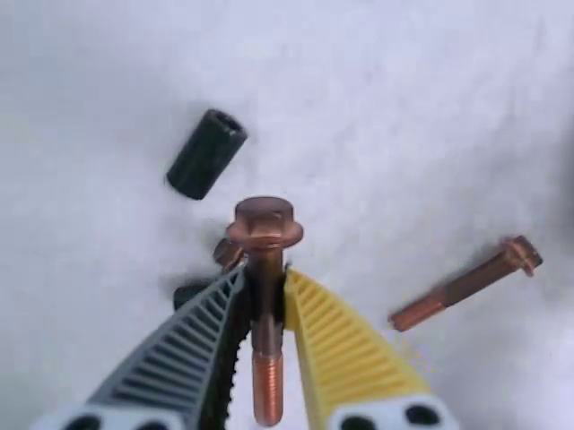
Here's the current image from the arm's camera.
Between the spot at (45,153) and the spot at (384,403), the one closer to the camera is the spot at (384,403).
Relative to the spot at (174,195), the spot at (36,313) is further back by 0.030 m.
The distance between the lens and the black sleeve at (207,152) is 0.154 m.
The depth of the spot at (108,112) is 0.164 m.
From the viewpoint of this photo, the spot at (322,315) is 0.108 m away.
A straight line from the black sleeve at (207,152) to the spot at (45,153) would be 0.074 m long.
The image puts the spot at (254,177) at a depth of 0.175 m.
